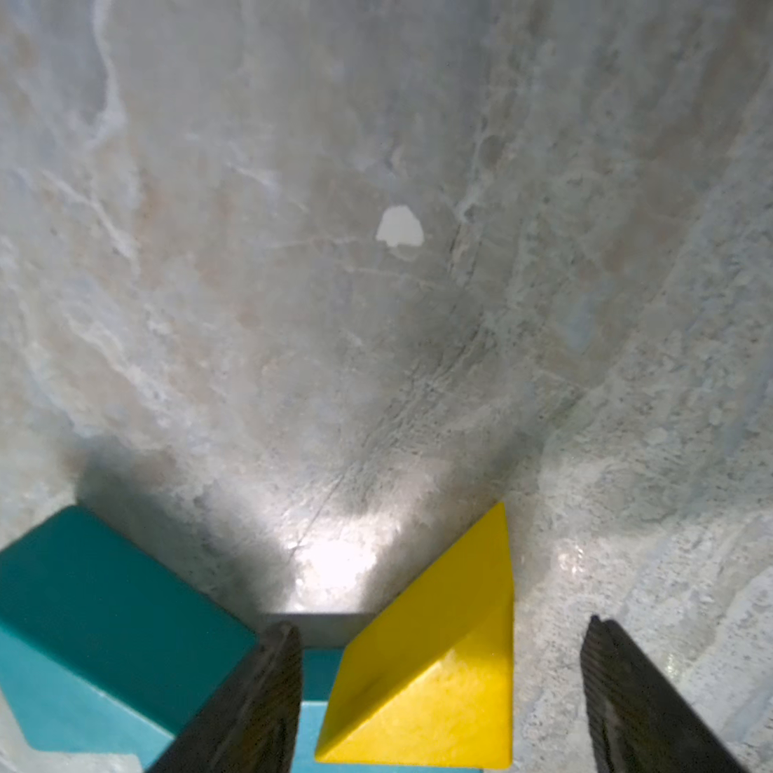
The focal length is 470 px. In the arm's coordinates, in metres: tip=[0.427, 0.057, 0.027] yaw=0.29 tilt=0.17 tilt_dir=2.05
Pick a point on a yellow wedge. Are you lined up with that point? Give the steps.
Yellow wedge: at (427, 670)
Going straight down, the gripper lands at: (436, 685)
Offset right in the image ≈ -0.001 m
Offset up in the image ≈ 0.010 m
Image right, in the arm's axes = (cos(yaw), sin(yaw)) = (cos(0.29), sin(0.29)) = (0.958, 0.286)
Image up, in the arm's axes = (-sin(yaw), cos(yaw)) = (-0.286, 0.958)
Move = offset right × image right + offset up × image up = -0.001 × (0.958, 0.286) + 0.010 × (-0.286, 0.958) = (-0.004, 0.009) m
Target = tip + move = (0.427, 0.057) + (-0.004, 0.009) = (0.423, 0.066) m
Length of the move = √((-0.004)² + 0.009²) = 0.010 m
Lined up (within 0.02 m)? 0.010 < 0.02, so yes
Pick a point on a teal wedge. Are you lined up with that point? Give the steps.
Teal wedge: at (92, 626)
Going straight down, the gripper lands at: (436, 685)
Offset right in the image ≈ -0.069 m
Offset up in the image ≈ 0.011 m
Image right, in the arm's axes = (cos(yaw), sin(yaw)) = (cos(0.29), sin(0.29)) = (0.958, 0.286)
Image up, in the arm's axes = (-sin(yaw), cos(yaw)) = (-0.286, 0.958)
Move = offset right × image right + offset up × image up = -0.069 × (0.958, 0.286) + 0.011 × (-0.286, 0.958) = (-0.069, -0.009) m
Target = tip + move = (0.427, 0.057) + (-0.069, -0.009) = (0.358, 0.048) m
Length of the move = √((-0.069)² + (-0.009)²) = 0.070 m
Lined up (within 0.02 m)? 0.070 ≥ 0.02, so no
